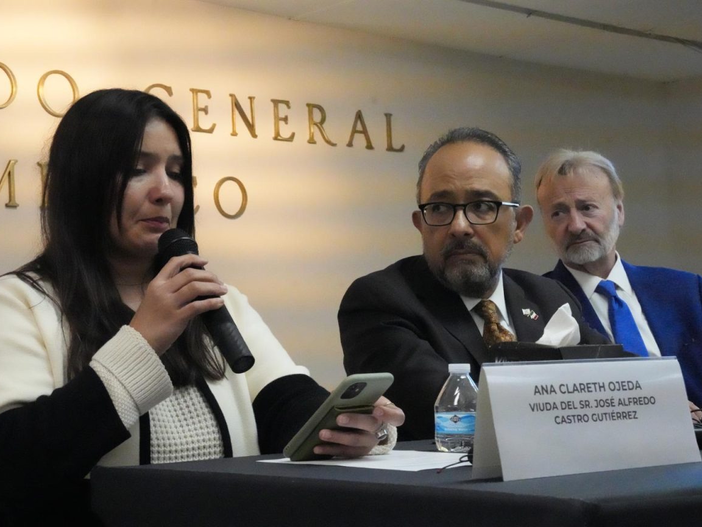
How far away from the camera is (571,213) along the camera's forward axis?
3417mm

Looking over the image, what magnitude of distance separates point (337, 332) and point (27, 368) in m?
3.91

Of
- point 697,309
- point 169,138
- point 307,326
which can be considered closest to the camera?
point 169,138

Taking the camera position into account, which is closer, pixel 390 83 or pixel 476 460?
pixel 476 460

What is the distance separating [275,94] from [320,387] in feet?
11.7

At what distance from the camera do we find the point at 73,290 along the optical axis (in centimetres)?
178

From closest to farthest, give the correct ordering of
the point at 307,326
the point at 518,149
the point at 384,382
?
the point at 384,382, the point at 307,326, the point at 518,149

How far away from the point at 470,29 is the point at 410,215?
107 cm

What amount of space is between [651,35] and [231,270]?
9.51ft

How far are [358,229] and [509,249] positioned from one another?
3.11 m

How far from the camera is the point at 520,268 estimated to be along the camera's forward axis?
6396 millimetres

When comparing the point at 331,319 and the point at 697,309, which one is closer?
the point at 697,309

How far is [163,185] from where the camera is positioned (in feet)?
6.08

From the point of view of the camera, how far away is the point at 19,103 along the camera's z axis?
4.50 metres

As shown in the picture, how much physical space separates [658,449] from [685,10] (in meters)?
5.06

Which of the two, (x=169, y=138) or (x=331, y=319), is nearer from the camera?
(x=169, y=138)

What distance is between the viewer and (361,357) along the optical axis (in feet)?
7.84

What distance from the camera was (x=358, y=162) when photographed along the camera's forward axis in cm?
573

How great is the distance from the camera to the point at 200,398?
1803 mm

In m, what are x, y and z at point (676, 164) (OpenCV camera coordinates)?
(2.17, -0.66, 7.18)

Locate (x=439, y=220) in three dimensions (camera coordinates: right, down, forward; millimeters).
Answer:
(210, -103, 2553)

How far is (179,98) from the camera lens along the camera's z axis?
16.5 feet

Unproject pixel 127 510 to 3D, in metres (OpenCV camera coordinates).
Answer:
(-0.29, 0.32, 1.38)
